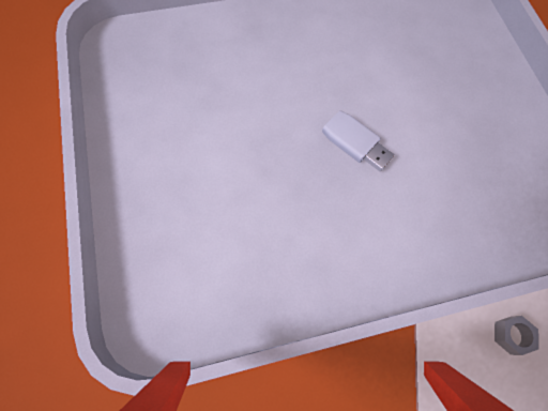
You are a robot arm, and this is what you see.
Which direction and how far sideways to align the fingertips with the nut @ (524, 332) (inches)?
Right 4.4 inches
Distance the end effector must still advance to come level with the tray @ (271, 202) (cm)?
7.0 centimeters
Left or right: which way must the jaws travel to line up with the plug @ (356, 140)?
Right
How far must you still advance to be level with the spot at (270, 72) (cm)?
10.5 centimeters
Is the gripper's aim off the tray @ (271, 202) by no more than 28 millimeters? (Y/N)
N
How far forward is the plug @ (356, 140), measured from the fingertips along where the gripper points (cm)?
8.0 centimeters
